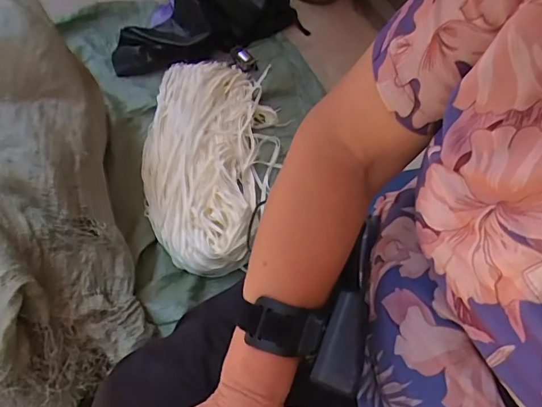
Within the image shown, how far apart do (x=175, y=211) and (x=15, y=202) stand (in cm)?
25.9

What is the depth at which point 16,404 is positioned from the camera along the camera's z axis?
570 mm

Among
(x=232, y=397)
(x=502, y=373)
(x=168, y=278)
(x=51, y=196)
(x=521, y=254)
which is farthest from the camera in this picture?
(x=168, y=278)

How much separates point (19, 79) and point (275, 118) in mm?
513

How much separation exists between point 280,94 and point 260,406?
84.1 centimetres

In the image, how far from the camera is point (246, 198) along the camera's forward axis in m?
0.877

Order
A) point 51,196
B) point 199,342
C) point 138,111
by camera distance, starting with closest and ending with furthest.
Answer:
1. point 199,342
2. point 51,196
3. point 138,111

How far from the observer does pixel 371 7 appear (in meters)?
1.259

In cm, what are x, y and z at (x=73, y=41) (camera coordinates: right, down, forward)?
(-48.4, -39.5, 110.7)

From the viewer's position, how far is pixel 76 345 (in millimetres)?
622

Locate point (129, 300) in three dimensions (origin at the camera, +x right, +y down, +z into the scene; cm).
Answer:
(-21.7, 15.0, 69.6)

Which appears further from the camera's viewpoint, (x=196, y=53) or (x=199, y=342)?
(x=196, y=53)

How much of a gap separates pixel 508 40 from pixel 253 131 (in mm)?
778

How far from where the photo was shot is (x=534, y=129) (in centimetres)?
22.0

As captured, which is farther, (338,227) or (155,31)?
(155,31)

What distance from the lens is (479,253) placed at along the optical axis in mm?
240

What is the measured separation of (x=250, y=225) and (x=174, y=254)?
0.473 ft

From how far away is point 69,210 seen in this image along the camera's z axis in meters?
0.663

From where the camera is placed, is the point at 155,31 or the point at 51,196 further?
the point at 155,31

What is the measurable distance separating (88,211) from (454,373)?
0.572 meters

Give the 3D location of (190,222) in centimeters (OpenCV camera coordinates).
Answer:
(-14.5, 3.4, 81.0)

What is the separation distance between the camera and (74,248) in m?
0.672

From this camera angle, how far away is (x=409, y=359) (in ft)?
1.077
